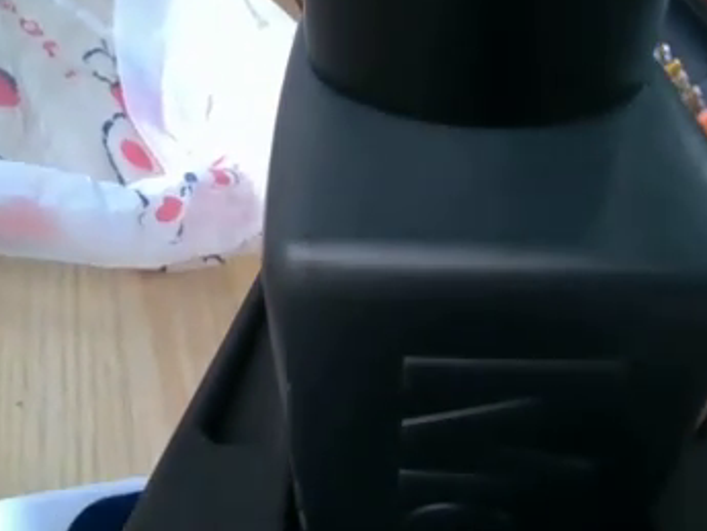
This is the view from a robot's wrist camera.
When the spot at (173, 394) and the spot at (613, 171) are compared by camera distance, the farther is the spot at (173, 394).
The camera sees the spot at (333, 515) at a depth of 7.0 cm.
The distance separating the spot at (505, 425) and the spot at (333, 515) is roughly 2.2 cm.
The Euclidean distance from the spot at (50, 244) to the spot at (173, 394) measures 6.3 cm.
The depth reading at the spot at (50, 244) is 19.9 cm.
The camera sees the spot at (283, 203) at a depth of 5.4 cm.
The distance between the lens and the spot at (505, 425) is 6.0 cm.
